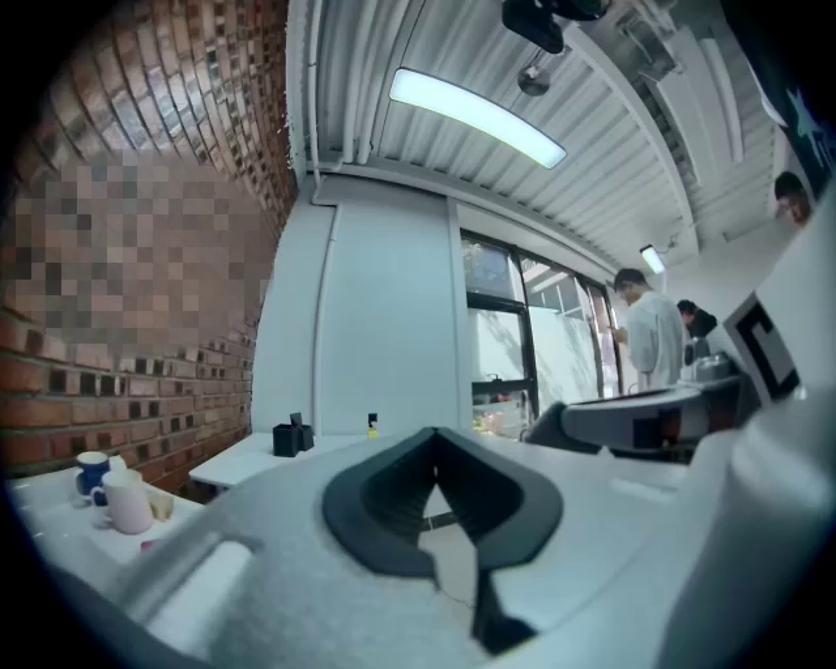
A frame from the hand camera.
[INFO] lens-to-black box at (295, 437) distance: 0.64 metres
